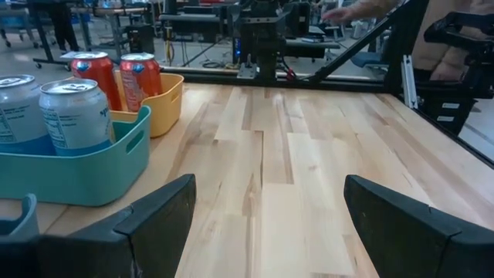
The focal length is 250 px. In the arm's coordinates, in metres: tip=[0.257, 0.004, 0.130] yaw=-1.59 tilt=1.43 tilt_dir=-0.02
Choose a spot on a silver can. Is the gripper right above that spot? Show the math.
Silver can: pixel (76, 114)
Spot straight below the gripper: below the picture
Error right in the picture ≈ -0.193 m
Error up in the picture ≈ 0.156 m
Picture right, in the arm's axes = (cos(yaw), sin(yaw)) = (cos(-1.59), sin(-1.59)) = (-0.019, -1.000)
Picture up, in the arm's axes = (-sin(yaw), cos(yaw)) = (1.000, -0.019)
Move = error right × picture right + error up × picture up = -0.193 × (-0.019, -1.000) + 0.156 × (1.000, -0.019) = (0.160, 0.190) m
Target = tip + move = (0.257, 0.004) + (0.160, 0.190) = (0.417, 0.194) m
Distance to move = √(0.160² + 0.190²) = 0.248 m
Lined up (within 0.02 m)? 0.248 ≥ 0.02, so no
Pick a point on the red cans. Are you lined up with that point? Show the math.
Red cans: pixel (139, 79)
Spot straight below the gripper: below the picture
Error right in the picture ≈ -0.196 m
Error up in the picture ≈ 0.331 m
Picture right, in the arm's axes = (cos(yaw), sin(yaw)) = (cos(-1.59), sin(-1.59)) = (-0.019, -1.000)
Picture up, in the arm's axes = (-sin(yaw), cos(yaw)) = (1.000, -0.019)
Move = error right × picture right + error up × picture up = -0.196 × (-0.019, -1.000) + 0.331 × (1.000, -0.019) = (0.335, 0.190) m
Target = tip + move = (0.257, 0.004) + (0.335, 0.190) = (0.592, 0.194) m
Distance to move = √(0.335² + 0.190²) = 0.385 m
Lined up (within 0.02 m)? 0.385 ≥ 0.02, so no
